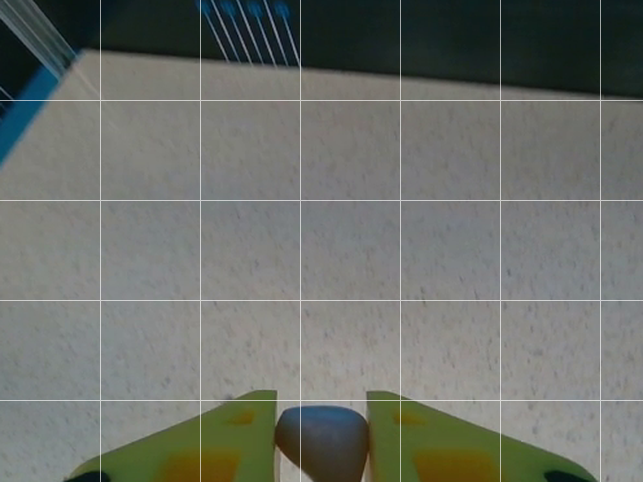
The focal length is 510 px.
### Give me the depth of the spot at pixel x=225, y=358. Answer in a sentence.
It's 19.0 inches away.

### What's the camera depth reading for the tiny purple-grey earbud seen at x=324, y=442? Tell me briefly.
Around 3.4 inches.

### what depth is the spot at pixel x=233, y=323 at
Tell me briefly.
19.6 inches from the camera.

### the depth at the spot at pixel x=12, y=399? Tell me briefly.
20.3 inches or so.

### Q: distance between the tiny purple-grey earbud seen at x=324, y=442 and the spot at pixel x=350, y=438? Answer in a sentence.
It's about 0.2 inches.

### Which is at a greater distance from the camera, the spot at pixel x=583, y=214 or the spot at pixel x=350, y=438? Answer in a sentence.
It would be the spot at pixel x=583, y=214.

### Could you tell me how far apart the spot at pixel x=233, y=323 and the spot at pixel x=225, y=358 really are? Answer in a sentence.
It's about 1.4 inches.

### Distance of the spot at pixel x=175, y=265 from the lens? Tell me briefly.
21.5 inches from the camera.

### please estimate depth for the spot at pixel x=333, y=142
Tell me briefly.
Roughly 22.7 inches from the viewpoint.

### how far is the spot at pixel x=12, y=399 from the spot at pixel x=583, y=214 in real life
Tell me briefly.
23.3 inches or so.

